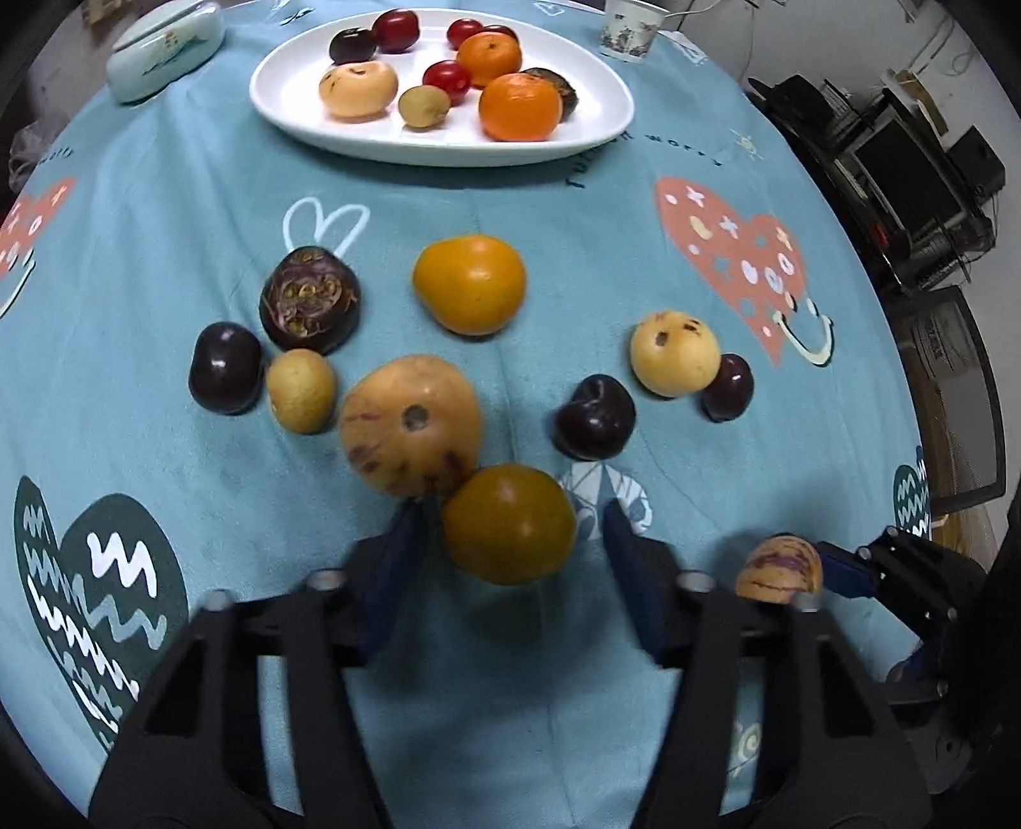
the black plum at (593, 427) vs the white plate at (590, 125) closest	black plum
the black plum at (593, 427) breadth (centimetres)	3.2
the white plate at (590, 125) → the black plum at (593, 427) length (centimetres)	20.3
